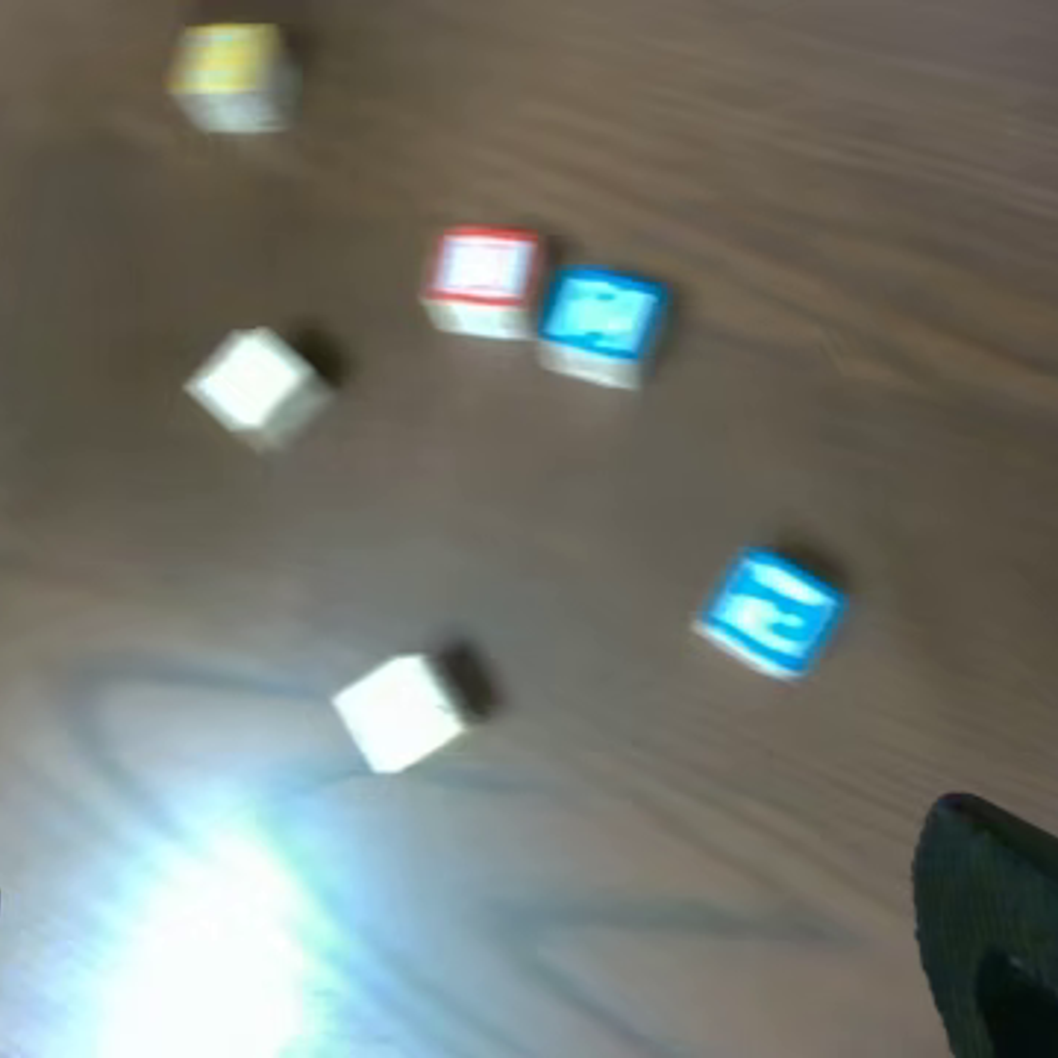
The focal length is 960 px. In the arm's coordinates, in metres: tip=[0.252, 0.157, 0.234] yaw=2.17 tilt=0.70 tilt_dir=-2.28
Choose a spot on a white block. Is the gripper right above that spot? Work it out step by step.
White block: pixel (401, 706)
Where the gripper would land: (589, 796)
Gap right in the image ≈ -0.059 m
Gap up in the image ≈ 0.029 m
Image right, in the arm's axes = (cos(yaw), sin(yaw)) = (cos(2.17), sin(2.17)) = (-0.564, 0.826)
Image up, in the arm's axes = (-sin(yaw), cos(yaw)) = (-0.826, -0.564)
Move = gap right × image right + gap up × image up = -0.059 × (-0.564, 0.826) + 0.029 × (-0.826, -0.564) = (0.009, -0.065) m
New position = tip + move = (0.252, 0.157) + (0.009, -0.065) = (0.261, 0.092) m
Length of the move = √(0.009² + (-0.065)²) = 0.066 m
Lined up (within 0.02 m)? 0.066 ≥ 0.02, so no
